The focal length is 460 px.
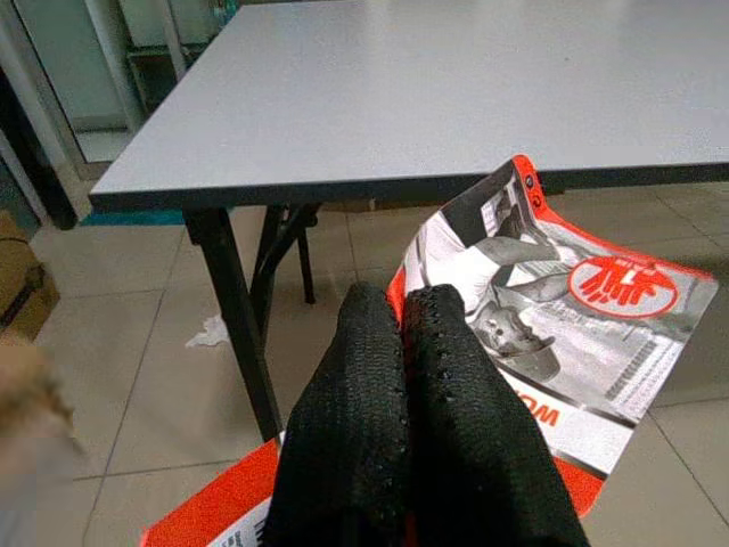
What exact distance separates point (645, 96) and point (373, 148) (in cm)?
26.9

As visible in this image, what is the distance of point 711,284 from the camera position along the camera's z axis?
15.5cm

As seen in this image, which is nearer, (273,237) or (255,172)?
(255,172)

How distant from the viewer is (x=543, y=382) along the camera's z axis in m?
0.112

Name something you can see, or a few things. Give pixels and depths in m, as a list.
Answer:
- red printed leaflet (547, 329): 0.122 m

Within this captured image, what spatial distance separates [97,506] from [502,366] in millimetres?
945

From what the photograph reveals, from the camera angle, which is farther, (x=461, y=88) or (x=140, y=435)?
(x=140, y=435)

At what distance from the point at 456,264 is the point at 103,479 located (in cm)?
96.2

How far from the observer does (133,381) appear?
1026 mm

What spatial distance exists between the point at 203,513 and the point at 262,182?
0.897 ft

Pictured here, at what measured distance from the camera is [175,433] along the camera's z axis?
92.0 cm

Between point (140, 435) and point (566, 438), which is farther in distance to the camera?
point (140, 435)

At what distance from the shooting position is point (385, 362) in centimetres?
6.6

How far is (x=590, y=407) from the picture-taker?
106 millimetres

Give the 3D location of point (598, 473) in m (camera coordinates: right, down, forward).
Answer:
(0.049, 0.043, 0.096)

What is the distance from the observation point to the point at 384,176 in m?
0.333

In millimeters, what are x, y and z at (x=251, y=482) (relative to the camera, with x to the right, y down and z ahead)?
(-22, 42, 89)

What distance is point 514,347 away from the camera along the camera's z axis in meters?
0.119
